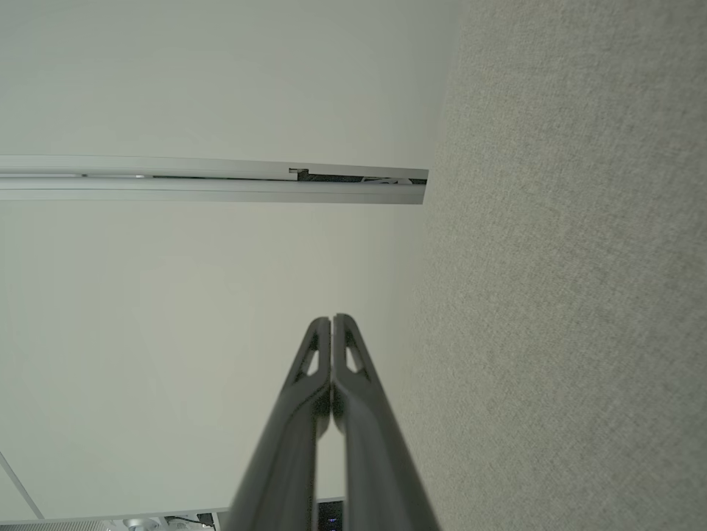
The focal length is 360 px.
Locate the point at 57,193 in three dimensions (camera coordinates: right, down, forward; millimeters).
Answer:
(-408, -99, 462)

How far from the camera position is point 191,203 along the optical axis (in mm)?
504

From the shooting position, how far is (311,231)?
519mm

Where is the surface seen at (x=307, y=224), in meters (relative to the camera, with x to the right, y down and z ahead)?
(-0.067, -0.059, 0.518)

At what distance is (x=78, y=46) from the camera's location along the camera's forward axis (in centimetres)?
39.4

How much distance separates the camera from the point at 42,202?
1.513 ft

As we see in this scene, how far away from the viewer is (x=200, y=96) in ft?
1.42

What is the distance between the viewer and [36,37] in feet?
1.26

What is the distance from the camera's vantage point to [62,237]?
475mm

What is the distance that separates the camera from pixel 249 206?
0.52 m

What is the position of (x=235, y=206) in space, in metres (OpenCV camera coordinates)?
(-0.172, -0.086, 0.515)

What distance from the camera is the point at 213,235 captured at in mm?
515
